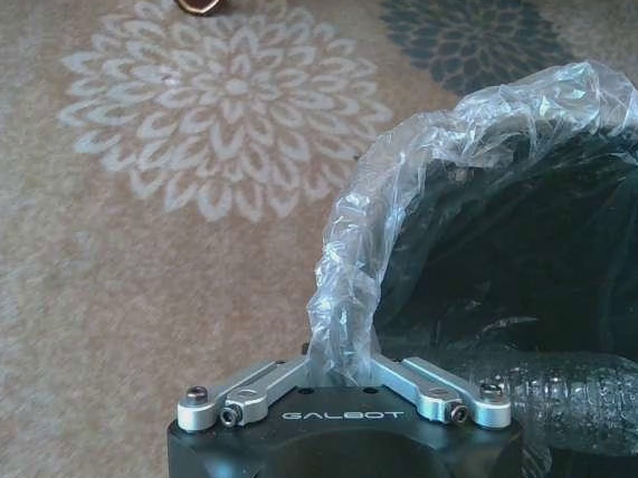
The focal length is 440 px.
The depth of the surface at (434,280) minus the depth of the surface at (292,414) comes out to 120 millimeters.
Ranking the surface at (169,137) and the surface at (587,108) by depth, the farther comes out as the surface at (169,137).
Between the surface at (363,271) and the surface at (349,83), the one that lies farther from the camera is the surface at (349,83).
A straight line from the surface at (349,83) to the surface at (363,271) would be 581 millimeters long.
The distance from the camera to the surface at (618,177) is 214 millimeters.
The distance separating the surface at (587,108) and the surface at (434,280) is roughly 111 millimeters.
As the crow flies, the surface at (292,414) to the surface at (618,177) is 192 millimeters.
